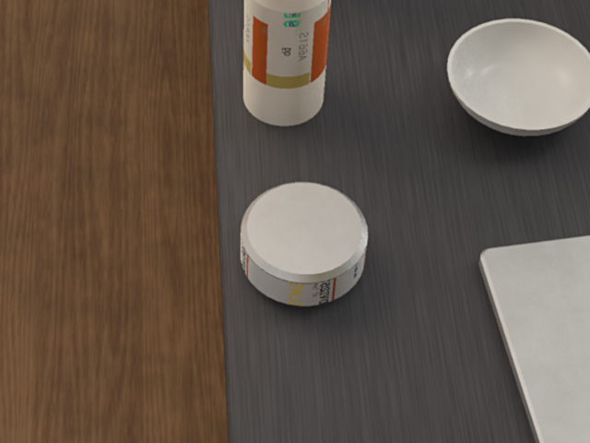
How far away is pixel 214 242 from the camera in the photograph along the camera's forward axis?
6.570 ft

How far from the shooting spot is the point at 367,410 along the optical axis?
949mm

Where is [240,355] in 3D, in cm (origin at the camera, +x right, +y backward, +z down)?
(-3.6, -97.0, 8.7)

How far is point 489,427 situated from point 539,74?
1.022 feet

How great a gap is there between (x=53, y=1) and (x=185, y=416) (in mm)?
761

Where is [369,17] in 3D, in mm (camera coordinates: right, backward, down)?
(58, -1167, -160)

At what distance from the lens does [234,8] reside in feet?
3.830

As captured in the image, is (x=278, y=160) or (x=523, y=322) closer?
(x=523, y=322)

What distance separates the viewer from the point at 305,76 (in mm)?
1058

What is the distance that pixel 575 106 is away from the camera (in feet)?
3.606

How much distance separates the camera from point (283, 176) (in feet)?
3.492

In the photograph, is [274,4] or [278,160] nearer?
[274,4]

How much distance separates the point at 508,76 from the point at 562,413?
299 mm

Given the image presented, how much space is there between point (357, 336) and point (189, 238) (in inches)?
40.93

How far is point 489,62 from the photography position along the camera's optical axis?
113.1 centimetres

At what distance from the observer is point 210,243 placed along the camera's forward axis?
6.566 feet

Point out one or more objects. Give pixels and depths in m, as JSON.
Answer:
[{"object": "can", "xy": [303, 244], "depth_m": 0.984}]
